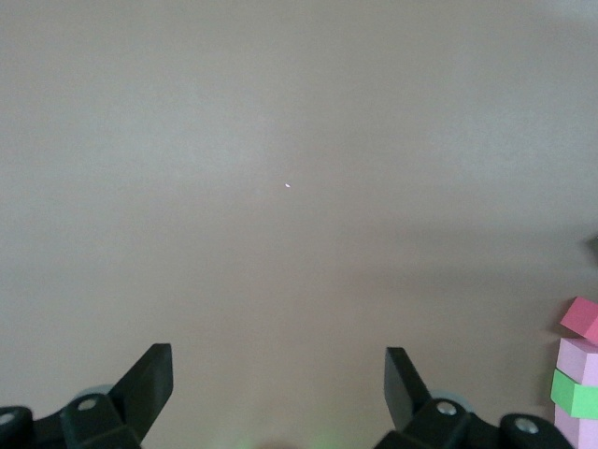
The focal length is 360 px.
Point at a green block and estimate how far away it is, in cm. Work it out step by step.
Pixel: (576, 398)
Edges: (568, 413), (580, 384)
Span in pixels = sqrt((580 - 568)**2 + (413 - 384)**2) = 31 px
Physical span ~ 5.8 cm
Distance = focal length * physical span / span in pixels = 360 * 5.8 / 31 = 67.4 cm
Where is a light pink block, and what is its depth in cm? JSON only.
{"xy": [577, 430], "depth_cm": 65.9}
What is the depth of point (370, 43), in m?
0.613
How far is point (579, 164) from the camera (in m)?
0.629
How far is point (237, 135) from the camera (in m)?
0.639
